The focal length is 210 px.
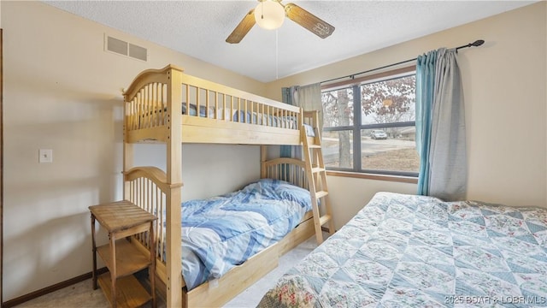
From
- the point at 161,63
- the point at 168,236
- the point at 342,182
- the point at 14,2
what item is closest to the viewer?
the point at 168,236

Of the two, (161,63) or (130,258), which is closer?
(130,258)

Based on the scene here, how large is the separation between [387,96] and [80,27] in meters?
3.32

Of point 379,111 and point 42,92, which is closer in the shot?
point 42,92

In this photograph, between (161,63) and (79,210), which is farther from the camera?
(161,63)

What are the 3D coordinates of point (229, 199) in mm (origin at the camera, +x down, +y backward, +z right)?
(589, -2668, -567)

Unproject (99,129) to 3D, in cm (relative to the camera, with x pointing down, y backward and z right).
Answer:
(-24, -202, -170)

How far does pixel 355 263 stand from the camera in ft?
3.68

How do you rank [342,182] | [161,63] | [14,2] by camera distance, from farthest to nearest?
[342,182], [161,63], [14,2]

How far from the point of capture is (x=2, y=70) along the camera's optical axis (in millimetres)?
1582

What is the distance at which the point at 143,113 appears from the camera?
180 centimetres

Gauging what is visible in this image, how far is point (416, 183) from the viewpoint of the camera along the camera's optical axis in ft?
7.68

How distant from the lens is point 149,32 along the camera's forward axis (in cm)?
216

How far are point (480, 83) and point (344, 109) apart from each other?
4.49 feet

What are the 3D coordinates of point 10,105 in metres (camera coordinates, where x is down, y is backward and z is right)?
(-0.38, -1.62, -2.05)

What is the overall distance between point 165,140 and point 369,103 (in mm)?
2489

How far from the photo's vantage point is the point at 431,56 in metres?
2.16

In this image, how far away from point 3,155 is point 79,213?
69 cm

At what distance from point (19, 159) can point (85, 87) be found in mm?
770

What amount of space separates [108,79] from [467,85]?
357cm

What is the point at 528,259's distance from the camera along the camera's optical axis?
3.82 feet

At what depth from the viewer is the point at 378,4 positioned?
1770mm

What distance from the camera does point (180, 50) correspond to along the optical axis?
254 centimetres
